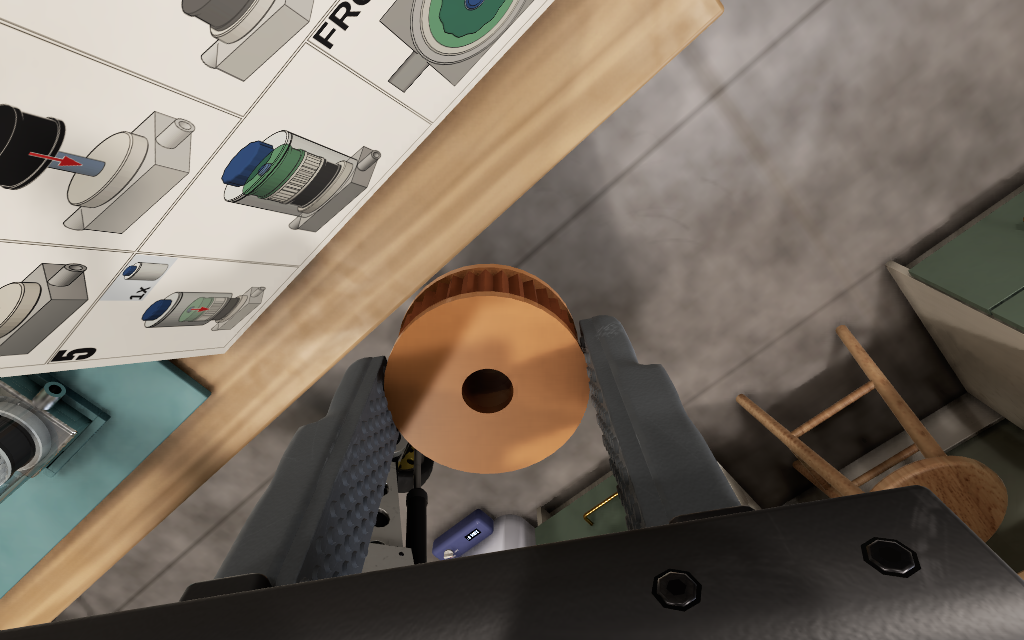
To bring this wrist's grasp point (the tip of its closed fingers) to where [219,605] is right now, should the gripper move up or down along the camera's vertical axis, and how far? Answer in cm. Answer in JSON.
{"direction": "down", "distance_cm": 2.0}

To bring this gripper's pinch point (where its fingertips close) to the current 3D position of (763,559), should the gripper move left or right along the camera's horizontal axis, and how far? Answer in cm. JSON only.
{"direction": "right", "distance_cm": 3.2}

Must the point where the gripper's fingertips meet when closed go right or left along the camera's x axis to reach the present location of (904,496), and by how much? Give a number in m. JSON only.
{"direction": "right", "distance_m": 0.049}

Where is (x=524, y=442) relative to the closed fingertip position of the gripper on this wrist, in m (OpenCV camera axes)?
(0.010, 0.019, -0.005)

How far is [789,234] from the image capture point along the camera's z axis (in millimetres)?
1334

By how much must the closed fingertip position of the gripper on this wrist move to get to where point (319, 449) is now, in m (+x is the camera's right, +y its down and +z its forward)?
(-0.032, 0.013, -0.040)

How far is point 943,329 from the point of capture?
1340 millimetres

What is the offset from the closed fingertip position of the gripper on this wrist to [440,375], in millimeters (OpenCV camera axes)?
(-11, 1, -14)

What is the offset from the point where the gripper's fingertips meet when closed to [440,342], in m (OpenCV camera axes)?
(-0.011, -0.008, -0.017)

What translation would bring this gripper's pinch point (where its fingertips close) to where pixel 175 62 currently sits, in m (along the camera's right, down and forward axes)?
(-0.135, -0.121, 0.081)

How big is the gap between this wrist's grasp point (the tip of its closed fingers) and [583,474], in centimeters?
154.5

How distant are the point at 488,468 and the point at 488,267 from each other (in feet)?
0.178

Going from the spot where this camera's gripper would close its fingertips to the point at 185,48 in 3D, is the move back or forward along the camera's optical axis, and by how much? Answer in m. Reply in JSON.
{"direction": "forward", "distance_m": 0.079}

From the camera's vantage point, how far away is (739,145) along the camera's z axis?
1.246m

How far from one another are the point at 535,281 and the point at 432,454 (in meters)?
0.054

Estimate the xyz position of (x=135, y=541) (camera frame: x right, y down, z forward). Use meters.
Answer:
(-0.378, 0.222, 0.557)

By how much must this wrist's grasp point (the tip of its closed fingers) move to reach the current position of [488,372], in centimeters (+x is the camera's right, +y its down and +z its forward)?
(0.0, 0.2, 1.1)

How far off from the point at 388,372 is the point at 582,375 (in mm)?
48

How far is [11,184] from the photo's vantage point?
230 mm

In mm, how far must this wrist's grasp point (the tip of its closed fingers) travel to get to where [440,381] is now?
17
